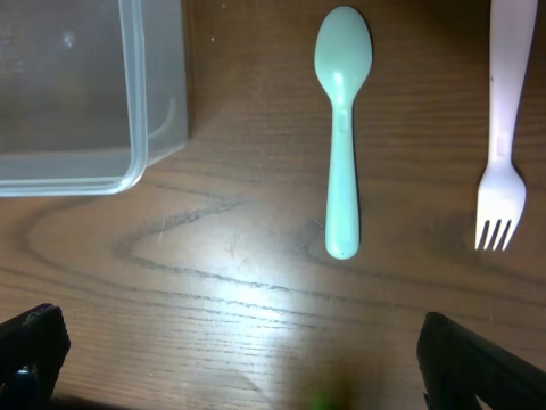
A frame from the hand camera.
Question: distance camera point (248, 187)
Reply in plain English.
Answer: The estimated depth of point (248, 187) from the camera is 10.2in.

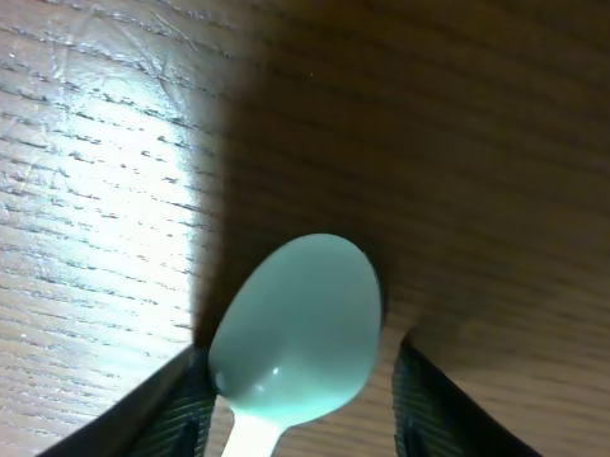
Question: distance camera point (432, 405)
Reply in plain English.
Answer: The estimated depth of point (432, 405) from the camera is 2.7in.

